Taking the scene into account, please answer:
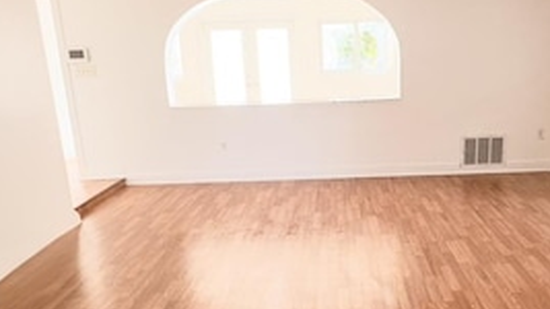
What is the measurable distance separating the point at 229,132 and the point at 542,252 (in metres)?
3.79

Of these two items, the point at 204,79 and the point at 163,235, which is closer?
the point at 163,235

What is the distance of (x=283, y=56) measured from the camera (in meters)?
10.4

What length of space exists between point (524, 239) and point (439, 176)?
2237mm

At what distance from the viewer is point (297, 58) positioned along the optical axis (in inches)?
409

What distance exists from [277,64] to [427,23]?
4.96 meters

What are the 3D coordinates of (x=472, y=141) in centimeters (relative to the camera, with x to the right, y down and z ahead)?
(235, -15, 595)

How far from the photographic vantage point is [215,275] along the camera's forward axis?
11.9ft

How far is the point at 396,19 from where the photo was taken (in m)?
5.78

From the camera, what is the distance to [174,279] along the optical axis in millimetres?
3619

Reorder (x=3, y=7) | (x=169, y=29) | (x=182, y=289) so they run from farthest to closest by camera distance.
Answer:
(x=169, y=29)
(x=3, y=7)
(x=182, y=289)

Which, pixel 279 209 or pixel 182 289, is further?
pixel 279 209

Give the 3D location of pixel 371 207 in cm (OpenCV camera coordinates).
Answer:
(96, 52, 496)

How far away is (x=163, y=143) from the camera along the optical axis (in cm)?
635

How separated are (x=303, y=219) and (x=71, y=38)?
132 inches

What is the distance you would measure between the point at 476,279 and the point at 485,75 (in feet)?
10.9

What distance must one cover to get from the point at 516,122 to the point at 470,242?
2621mm

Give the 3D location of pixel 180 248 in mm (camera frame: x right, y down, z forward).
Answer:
(-713, 753, 4222)

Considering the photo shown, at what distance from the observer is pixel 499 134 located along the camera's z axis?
5900 millimetres

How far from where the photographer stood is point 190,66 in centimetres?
1053

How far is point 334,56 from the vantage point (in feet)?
34.4

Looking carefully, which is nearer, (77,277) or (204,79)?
(77,277)

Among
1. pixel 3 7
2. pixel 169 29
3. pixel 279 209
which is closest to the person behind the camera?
pixel 3 7
